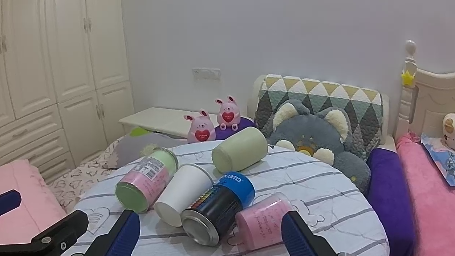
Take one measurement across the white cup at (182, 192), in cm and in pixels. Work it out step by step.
Real span ≈ 10.4 cm
Edge pixels: (162, 220), (201, 168)
Apparent span = √((201 - 162)² + (220 - 168)²) = 65 px
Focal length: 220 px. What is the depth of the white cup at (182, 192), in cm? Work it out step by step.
Depth = focal length · real span / apparent span = 220 · 10.4 / 65 = 35.2 cm
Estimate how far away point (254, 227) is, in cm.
26.2
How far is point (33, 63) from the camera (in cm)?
123.8
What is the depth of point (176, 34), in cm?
150.4
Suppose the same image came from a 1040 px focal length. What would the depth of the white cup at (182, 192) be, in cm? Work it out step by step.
Depth = focal length · real span / apparent span = 1040 · 10.4 / 65 = 166.4 cm
